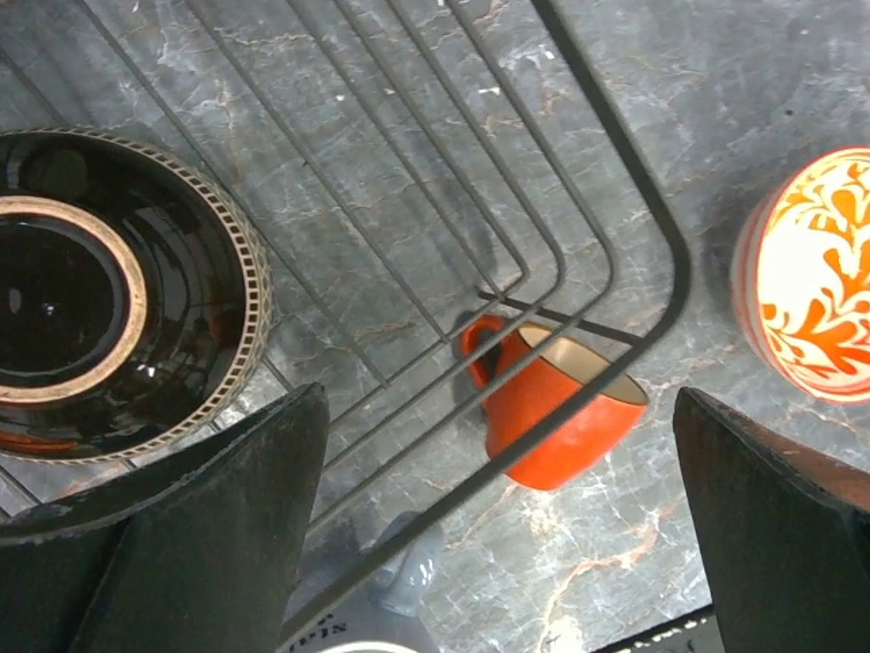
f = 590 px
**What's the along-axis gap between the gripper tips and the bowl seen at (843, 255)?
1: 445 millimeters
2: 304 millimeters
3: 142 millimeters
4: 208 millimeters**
3

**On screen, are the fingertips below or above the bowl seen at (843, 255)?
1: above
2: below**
2

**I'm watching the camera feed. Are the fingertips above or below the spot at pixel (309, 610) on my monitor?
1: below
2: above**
2

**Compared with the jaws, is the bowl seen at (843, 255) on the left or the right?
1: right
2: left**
1

